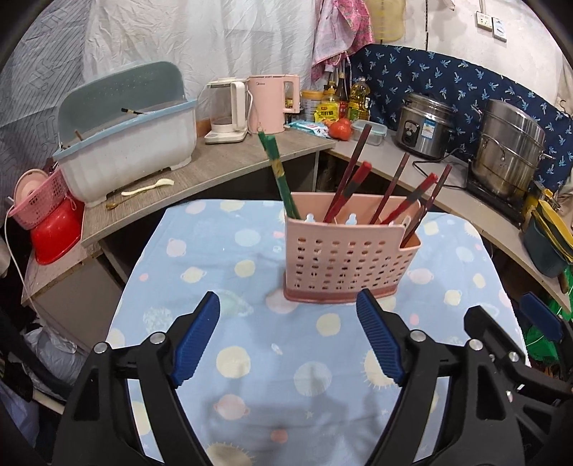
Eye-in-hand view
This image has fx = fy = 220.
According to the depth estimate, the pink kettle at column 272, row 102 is 690 millimeters from the camera.
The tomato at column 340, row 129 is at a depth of 793 millimeters.
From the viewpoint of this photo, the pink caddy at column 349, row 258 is 256 millimeters away.
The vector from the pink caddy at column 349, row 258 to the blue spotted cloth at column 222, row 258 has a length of 217 millimeters.
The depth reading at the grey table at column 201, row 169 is 528 millimeters.
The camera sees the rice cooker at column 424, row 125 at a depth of 662 millimeters.
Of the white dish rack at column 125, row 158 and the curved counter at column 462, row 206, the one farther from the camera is the curved counter.
